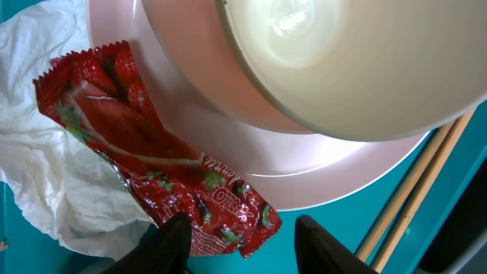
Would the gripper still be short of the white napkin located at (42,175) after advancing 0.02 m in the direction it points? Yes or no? Yes.
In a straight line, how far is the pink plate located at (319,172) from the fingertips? About 0.079 m.
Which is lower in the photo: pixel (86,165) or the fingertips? The fingertips.
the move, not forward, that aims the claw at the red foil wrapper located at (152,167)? 0.038 m to the left and 0.015 m up.
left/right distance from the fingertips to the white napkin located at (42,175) 0.108 m to the left.
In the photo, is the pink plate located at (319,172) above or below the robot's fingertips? Above.
